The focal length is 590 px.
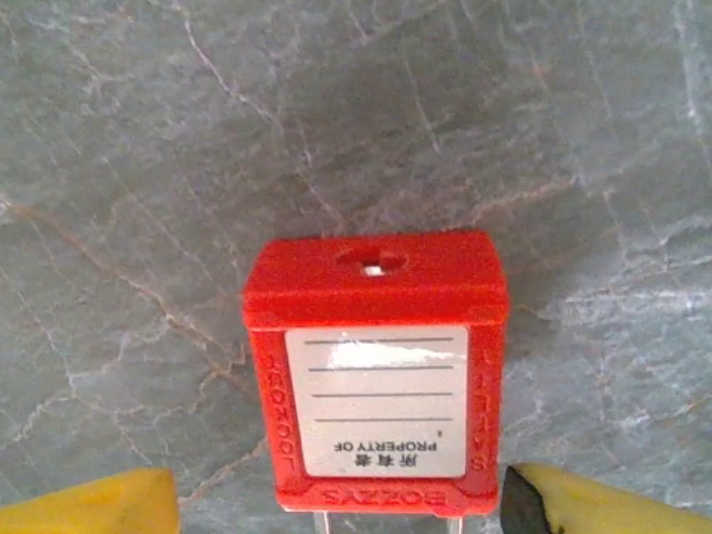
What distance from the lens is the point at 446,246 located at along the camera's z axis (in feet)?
0.310

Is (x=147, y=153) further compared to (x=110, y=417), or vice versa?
(x=110, y=417)

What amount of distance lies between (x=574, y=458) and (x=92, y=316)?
10.0cm

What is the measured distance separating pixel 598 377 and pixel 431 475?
0.038 meters

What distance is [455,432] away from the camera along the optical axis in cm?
9.3

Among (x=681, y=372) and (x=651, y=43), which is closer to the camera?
(x=651, y=43)

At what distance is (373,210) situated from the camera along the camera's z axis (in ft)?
0.323

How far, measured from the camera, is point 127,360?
11.6 centimetres

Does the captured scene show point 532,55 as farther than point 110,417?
No

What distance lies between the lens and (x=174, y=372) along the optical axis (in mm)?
116

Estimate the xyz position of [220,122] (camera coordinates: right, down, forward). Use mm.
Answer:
(-22, -23, 93)

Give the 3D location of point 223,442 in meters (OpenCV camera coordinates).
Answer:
(-0.029, 0.038, 0.124)

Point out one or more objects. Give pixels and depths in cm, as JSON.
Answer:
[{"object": "red padlock", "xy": [375, 375], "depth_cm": 8.8}]

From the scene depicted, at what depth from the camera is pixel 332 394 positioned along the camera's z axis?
0.091 metres

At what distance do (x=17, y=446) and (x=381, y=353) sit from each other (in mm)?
96

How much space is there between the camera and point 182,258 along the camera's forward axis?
0.343ft

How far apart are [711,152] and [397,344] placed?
0.184 feet

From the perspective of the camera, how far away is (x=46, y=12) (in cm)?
8.7
